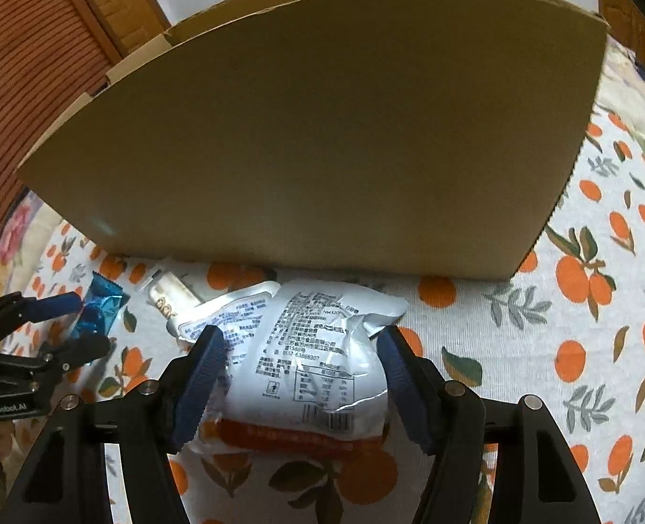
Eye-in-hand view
Comparing how far the point at (456, 335) and the point at (168, 165) are from the camera, the farther is the point at (456, 335).
The z-distance from the camera to the point at (57, 178) is eleven centimetres.
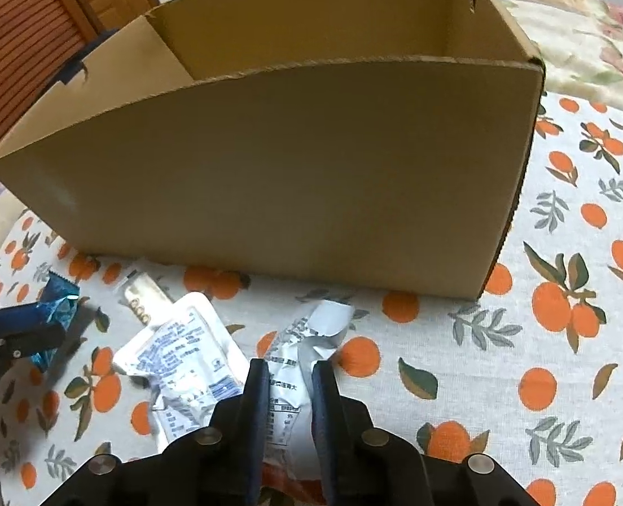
Comparing how far the point at (170, 205) and the point at (15, 417) are from the camera, the farther is the point at (15, 417).
The z-distance from the camera to the point at (495, 288) is sixteen centimetres.
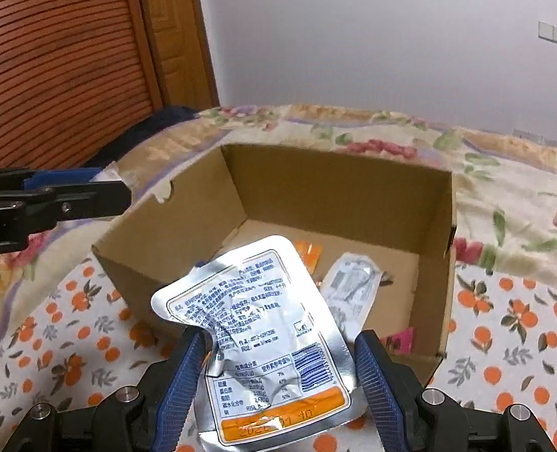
Comparing how far the point at (478, 39) and the point at (320, 412) are from the camera, the farther is the point at (478, 39).
The z-distance from the camera to the point at (488, 36) is one hundred six centimetres.
